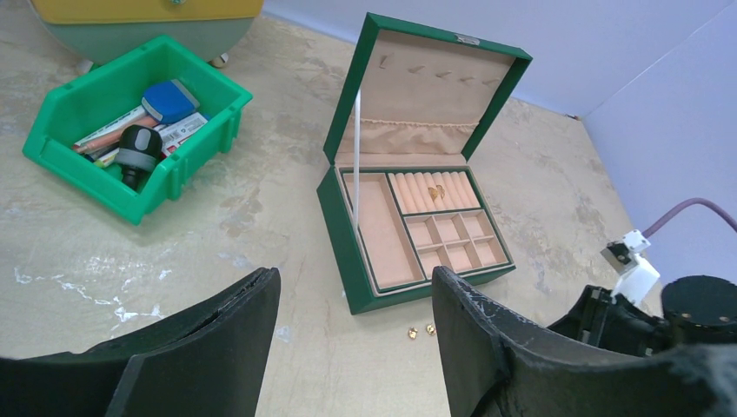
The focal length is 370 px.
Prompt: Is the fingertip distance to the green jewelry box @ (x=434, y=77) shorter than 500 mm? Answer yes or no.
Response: Yes.

